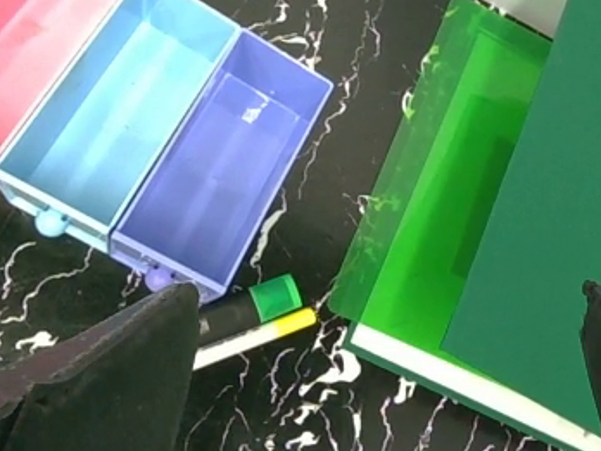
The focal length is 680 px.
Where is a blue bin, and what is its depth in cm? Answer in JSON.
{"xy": [71, 168], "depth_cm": 46.5}
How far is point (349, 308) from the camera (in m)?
0.515
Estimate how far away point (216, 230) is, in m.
0.491
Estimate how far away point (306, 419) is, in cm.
48.7
